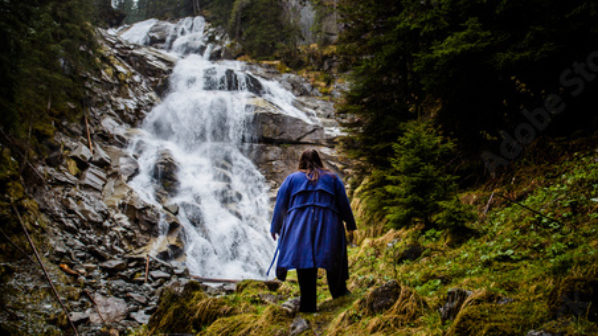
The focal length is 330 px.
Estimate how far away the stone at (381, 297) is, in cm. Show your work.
Opposite edges: (366, 308), (401, 287)
Real span: about 34.9 cm
Span in the image = sqrt((401 - 366)^2 + (308 - 287)^2) = 41 px
Depth = focal length * real span / span in the image = 330 * 34.9 / 41 = 280.9 cm
